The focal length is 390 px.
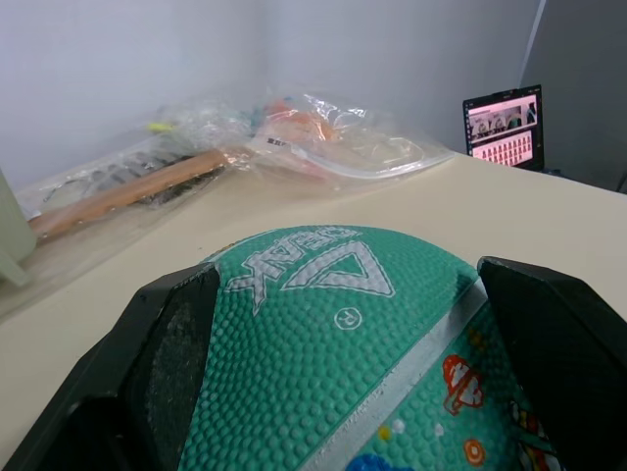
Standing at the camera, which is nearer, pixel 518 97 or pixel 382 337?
pixel 382 337

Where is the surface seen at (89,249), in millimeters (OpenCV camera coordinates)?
(-209, 13, 360)

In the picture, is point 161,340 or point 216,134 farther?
point 216,134

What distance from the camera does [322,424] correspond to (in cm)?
7.0

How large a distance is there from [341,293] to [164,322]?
4.1cm

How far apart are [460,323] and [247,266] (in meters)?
0.058

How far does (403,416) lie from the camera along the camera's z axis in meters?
0.072

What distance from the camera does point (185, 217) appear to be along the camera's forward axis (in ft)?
1.352

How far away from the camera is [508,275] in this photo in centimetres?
8.6

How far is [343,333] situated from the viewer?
0.270ft

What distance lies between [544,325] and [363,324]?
35 millimetres

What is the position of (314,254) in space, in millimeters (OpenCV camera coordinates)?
(1, 5, 110)

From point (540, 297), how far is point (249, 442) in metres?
0.062

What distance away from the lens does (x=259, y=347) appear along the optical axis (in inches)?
3.39

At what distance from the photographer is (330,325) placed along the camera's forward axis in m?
0.084

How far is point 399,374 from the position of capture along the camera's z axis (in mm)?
77

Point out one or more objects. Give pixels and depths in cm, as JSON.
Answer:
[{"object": "ball", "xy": [333, 334], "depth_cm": 8.2}]

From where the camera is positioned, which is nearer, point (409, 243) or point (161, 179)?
point (409, 243)
